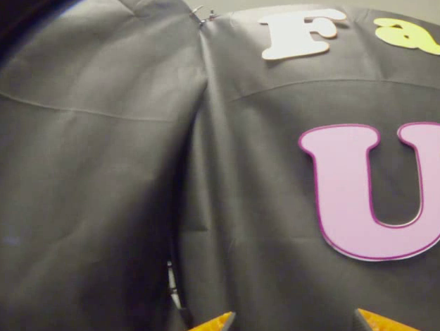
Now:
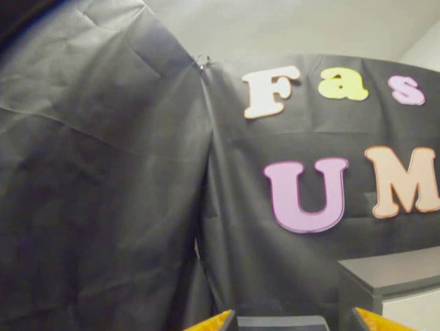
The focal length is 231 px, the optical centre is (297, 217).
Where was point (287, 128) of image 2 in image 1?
[340, 74]
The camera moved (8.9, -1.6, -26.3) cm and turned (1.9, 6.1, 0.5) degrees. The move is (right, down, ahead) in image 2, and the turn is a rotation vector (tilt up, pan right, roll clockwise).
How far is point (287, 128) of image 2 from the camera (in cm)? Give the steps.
Same point in image 1: (340, 74)
Lens distortion: too large to triangulate
Depth by eye ≈ 74.0 cm
